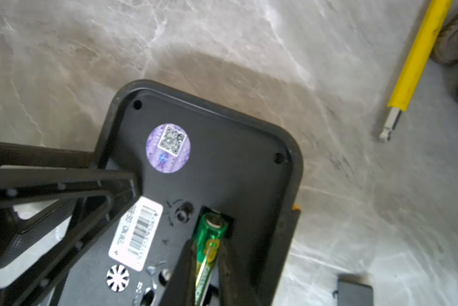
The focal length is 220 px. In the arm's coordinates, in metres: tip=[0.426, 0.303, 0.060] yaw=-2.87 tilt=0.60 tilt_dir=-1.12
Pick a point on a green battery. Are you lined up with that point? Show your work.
Green battery: at (210, 229)
Spot straight below the gripper: (208, 245)
Error right in the image ≈ 0.001 m
Error up in the image ≈ 0.007 m
Image right, in the arm's axes = (cos(yaw), sin(yaw)) = (cos(-2.87), sin(-2.87)) = (-0.963, -0.268)
Image up, in the arm's axes = (-sin(yaw), cos(yaw)) = (0.268, -0.963)
Move = error right * image right + error up * image up = 0.001 * (-0.963, -0.268) + 0.007 * (0.268, -0.963) = (0.001, -0.007) m
New position = tip + move = (0.426, 0.303) + (0.001, -0.007) = (0.427, 0.296) m
Length of the move = sqrt(0.001^2 + (-0.007)^2) = 0.007 m
Lined up (within 0.02 m)? 0.007 < 0.02, so yes
